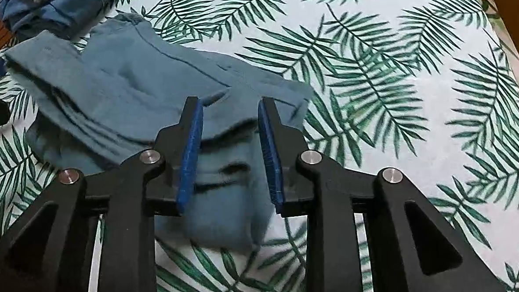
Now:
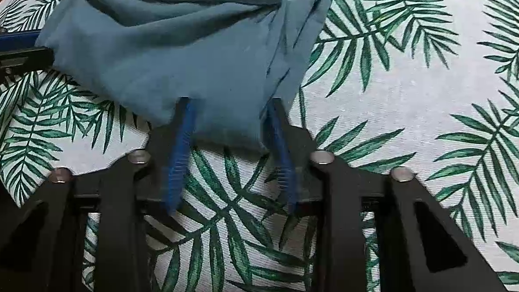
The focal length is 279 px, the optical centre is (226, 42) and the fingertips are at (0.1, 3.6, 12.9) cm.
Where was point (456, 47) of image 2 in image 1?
[424, 132]
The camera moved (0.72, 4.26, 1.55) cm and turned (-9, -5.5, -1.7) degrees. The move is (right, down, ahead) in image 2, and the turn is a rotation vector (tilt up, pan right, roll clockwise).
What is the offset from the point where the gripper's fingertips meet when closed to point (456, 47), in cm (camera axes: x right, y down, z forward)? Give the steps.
In image 1: (424, 132)
Lens distortion: too large to triangulate
Depth by eye ≈ 13.2 cm
Right of the camera ≈ 14.7 cm
Down from the camera ≈ 0.3 cm
Offset = (right, down, depth) - fingertips = (14.7, 0.3, 13.2) - (0.1, 3.6, 12.9) = (14.6, -3.3, 0.3) cm
Would the fingertips close on that exact spot? no
